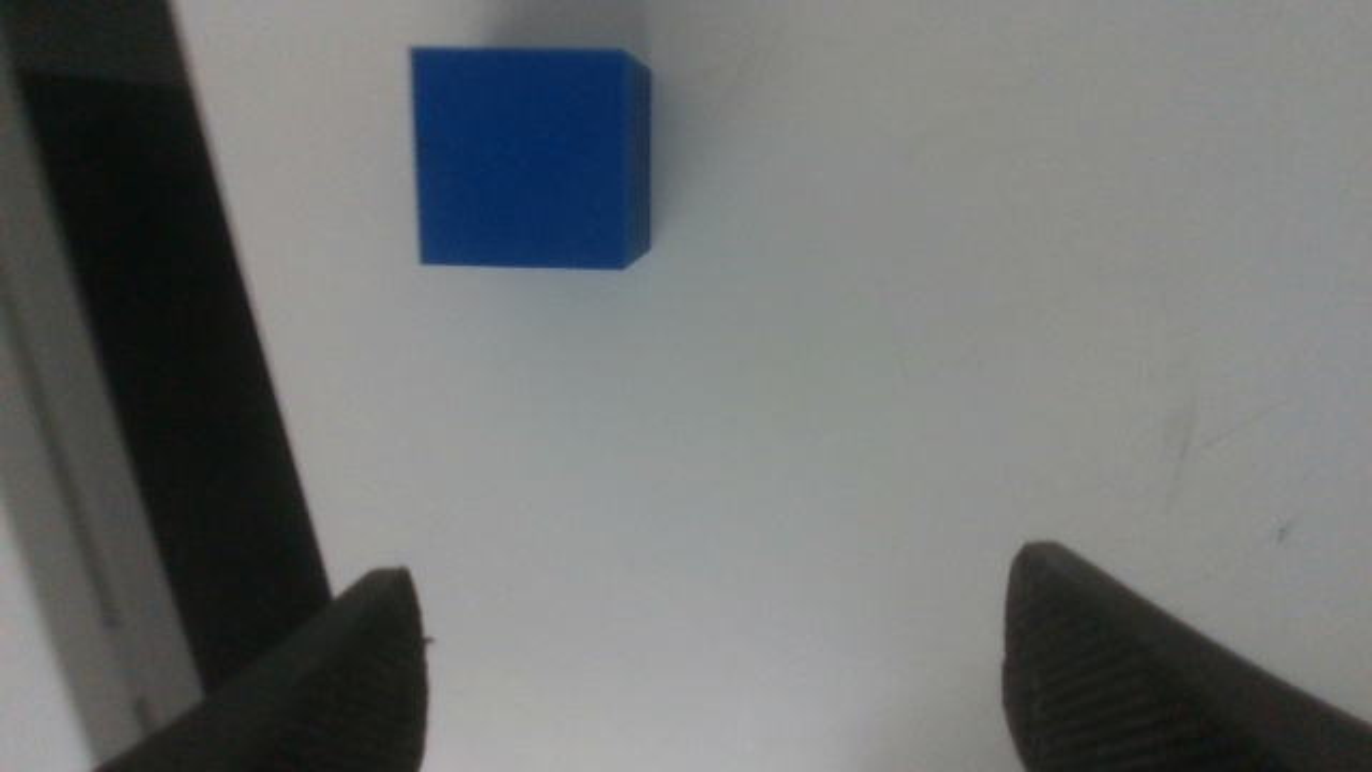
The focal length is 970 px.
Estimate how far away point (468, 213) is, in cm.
22.4
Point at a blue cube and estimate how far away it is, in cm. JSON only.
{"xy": [528, 157], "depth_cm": 22.0}
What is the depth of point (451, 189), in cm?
22.3
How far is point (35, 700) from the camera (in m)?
0.315
